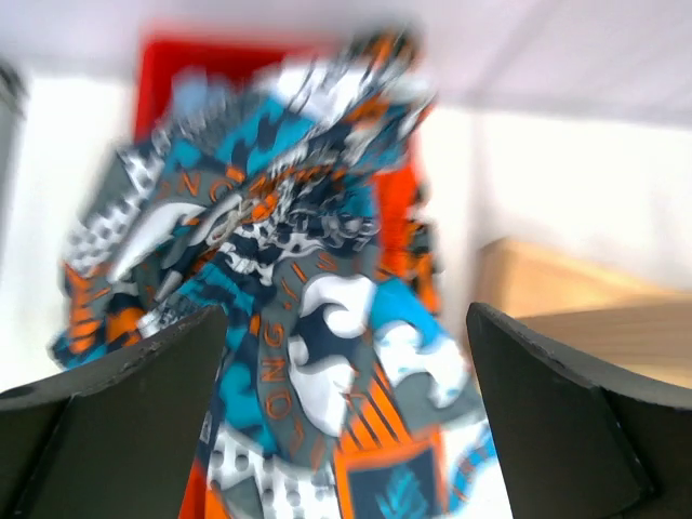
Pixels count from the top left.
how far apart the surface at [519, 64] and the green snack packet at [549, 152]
This photo doesn't show any green snack packet.
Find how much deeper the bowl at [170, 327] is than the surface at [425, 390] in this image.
I don't see the bowl anywhere in the frame.
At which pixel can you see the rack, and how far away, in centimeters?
I don't see the rack anywhere in the frame.
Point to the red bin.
[162, 65]
